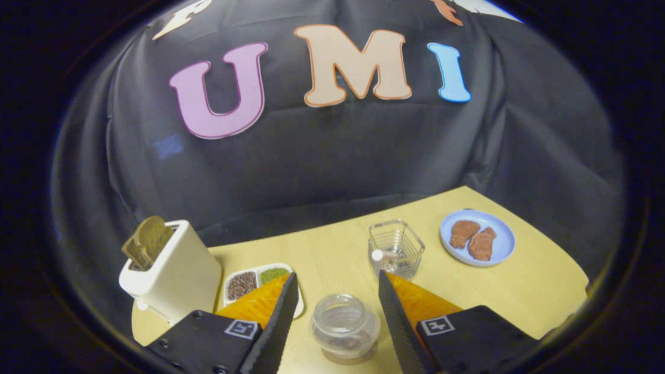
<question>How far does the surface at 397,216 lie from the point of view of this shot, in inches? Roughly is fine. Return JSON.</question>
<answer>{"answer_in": 20}</answer>
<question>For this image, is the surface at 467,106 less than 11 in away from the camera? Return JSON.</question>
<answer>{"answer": false}</answer>
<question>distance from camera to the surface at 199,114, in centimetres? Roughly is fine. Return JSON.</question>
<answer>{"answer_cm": 41}</answer>
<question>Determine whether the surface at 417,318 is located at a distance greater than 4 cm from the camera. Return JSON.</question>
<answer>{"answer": true}</answer>
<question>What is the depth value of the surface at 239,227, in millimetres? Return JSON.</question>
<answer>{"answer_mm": 580}</answer>
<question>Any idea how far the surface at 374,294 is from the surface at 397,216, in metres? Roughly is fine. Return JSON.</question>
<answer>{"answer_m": 0.27}</answer>
